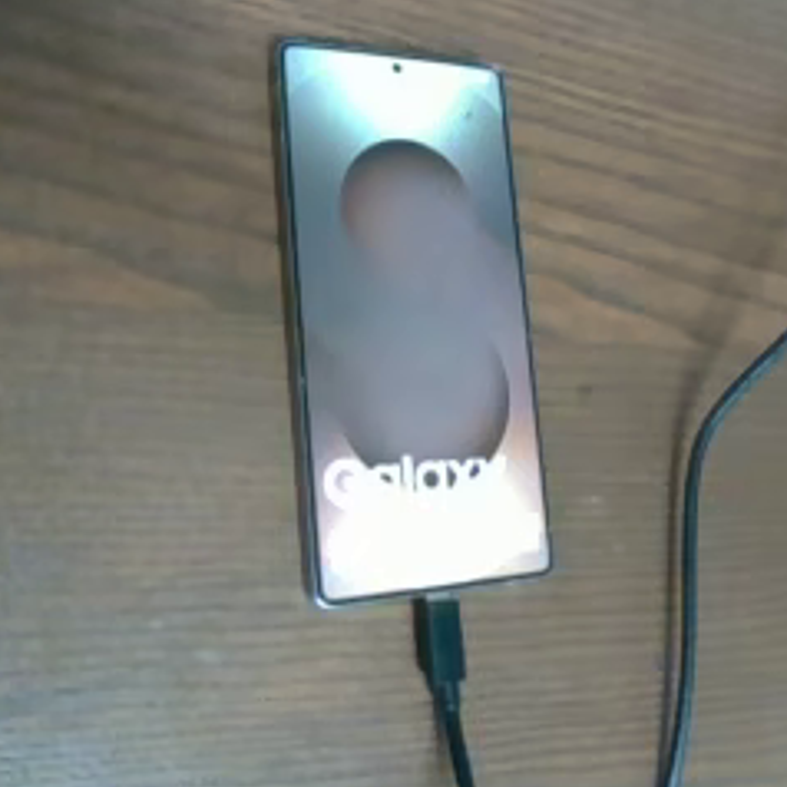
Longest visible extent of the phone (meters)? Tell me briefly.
I'd guess 0.163 m.
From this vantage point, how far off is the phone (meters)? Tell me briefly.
It's about 0.326 m away.
